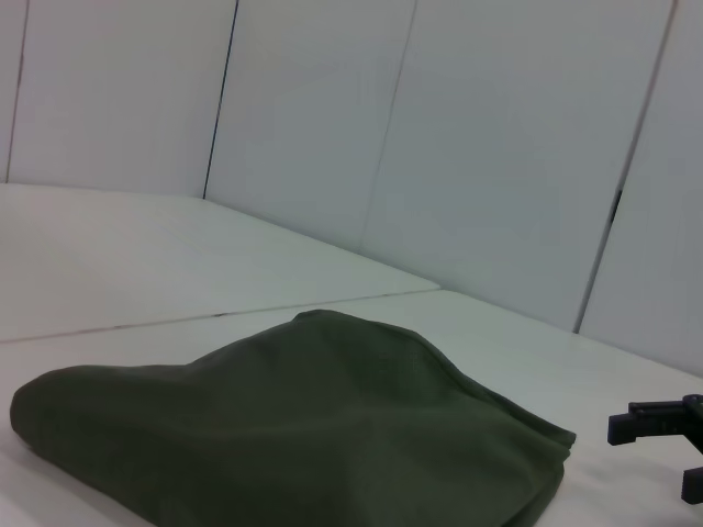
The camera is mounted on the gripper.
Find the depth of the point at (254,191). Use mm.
The camera is 1270 mm from the point at (254,191).
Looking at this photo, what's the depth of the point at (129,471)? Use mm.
I'd say 346 mm.
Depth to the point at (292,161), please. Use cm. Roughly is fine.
That's 122 cm.
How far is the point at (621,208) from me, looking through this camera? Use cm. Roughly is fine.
It's about 89 cm away.
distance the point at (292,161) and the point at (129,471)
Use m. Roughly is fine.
approx 0.92 m
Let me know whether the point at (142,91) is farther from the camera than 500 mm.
Yes
